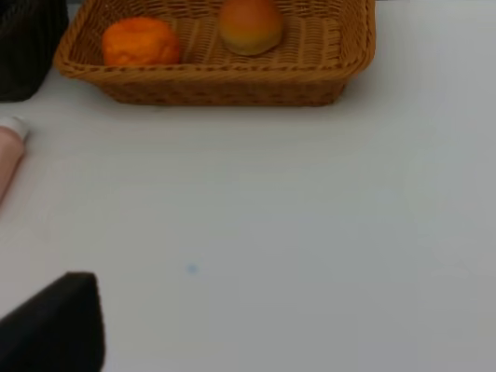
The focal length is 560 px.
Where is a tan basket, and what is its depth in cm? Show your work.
Pixel: (214, 87)
Endpoints: (64, 36), (375, 30)
Size in pixels = sqrt((375 - 64)^2 + (36 - 30)^2) = 311 px
Actual size: about 29.0 cm
Distance = focal length * actual size / size in pixels = 560 * 29.0 / 311 = 52.2 cm
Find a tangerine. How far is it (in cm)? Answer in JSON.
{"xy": [140, 41], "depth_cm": 51.6}
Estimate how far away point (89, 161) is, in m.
0.513
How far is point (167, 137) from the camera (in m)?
0.528
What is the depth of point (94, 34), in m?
0.561
